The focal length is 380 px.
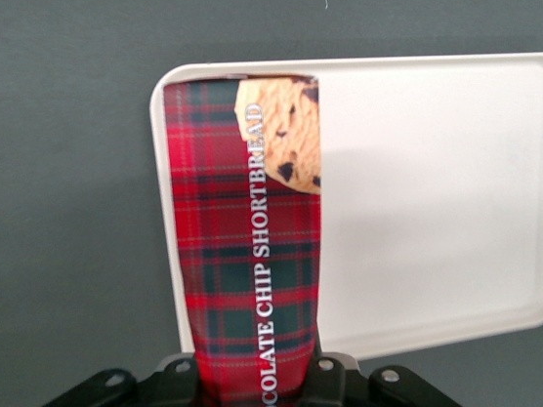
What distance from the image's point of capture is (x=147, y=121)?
1.020ft

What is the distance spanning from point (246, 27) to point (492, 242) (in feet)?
1.019

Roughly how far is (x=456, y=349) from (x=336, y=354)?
0.330 meters

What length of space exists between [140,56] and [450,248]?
0.329 meters

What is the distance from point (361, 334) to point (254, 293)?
30.0 centimetres

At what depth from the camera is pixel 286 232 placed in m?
0.096

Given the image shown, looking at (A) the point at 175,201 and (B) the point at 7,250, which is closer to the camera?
(A) the point at 175,201

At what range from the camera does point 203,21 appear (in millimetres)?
306

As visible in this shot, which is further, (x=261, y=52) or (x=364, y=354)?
(x=364, y=354)

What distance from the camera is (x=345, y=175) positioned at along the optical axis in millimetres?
339

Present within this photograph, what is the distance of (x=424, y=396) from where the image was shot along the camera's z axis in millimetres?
95

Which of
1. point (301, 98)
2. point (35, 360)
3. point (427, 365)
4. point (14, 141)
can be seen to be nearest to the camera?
point (301, 98)

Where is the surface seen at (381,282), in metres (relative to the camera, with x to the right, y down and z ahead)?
(0.106, 0.076, 0.359)

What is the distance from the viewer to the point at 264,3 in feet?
1.017

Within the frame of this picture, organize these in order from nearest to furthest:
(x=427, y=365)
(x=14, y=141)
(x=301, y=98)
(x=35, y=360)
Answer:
(x=301, y=98) → (x=14, y=141) → (x=35, y=360) → (x=427, y=365)

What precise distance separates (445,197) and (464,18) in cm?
16.4

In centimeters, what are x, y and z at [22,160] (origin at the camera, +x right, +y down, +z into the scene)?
(-19.3, -3.3, 30.2)

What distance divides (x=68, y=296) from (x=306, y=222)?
29.5cm

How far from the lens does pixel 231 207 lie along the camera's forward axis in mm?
94

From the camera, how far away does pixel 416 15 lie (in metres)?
0.329

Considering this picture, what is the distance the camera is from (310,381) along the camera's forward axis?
10.6cm

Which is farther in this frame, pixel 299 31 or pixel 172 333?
pixel 172 333

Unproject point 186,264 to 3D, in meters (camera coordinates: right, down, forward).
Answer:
(-0.022, 0.016, 0.098)
